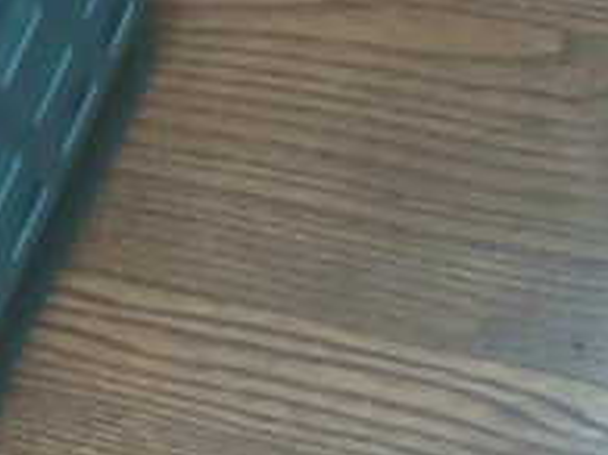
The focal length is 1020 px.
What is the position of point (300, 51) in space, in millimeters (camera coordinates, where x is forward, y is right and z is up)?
(380, 1, 64)

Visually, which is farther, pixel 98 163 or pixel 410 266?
pixel 98 163

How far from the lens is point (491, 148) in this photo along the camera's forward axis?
347mm

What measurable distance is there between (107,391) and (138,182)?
75 millimetres

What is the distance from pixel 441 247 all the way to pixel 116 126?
0.425 feet

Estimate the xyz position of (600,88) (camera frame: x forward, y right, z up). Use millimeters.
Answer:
(345, 104, 49)

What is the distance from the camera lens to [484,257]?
333mm

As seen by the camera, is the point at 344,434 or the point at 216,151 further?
the point at 216,151

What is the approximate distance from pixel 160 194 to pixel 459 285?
4.43 inches

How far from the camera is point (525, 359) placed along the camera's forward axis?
1.041 ft

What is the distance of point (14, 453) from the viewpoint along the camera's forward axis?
351 millimetres

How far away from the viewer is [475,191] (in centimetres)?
34.2

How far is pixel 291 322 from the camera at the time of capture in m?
0.343

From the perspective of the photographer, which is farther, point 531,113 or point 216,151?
point 216,151

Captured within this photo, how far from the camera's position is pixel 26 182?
0.312 m

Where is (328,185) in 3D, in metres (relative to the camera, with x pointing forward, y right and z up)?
(0.357, 0.010, 0.014)

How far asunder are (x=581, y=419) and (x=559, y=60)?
128mm

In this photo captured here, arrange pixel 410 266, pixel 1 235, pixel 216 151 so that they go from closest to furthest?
1. pixel 1 235
2. pixel 410 266
3. pixel 216 151

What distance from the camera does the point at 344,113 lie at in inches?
14.41

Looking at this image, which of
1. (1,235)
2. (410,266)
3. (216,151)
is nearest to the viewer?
(1,235)

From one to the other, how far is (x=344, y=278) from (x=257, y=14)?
0.365ft

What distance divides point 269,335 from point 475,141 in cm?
9.6

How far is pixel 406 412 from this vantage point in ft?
1.054
